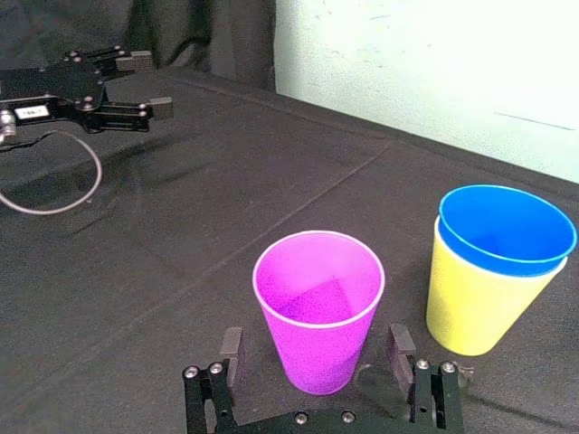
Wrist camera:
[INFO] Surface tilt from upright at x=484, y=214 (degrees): 8 deg
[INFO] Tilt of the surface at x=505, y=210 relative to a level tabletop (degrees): 83 deg
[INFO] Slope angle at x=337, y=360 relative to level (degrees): 83 deg
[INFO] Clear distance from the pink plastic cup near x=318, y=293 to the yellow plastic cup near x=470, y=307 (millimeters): 35mm
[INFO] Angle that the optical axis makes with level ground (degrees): 38 deg
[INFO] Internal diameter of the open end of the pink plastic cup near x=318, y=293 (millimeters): 60mm
